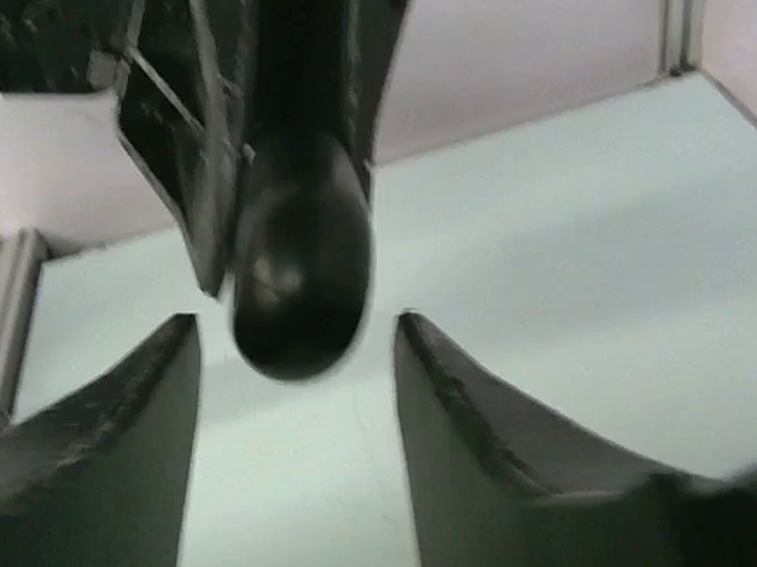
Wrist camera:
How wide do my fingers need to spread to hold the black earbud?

23 millimetres

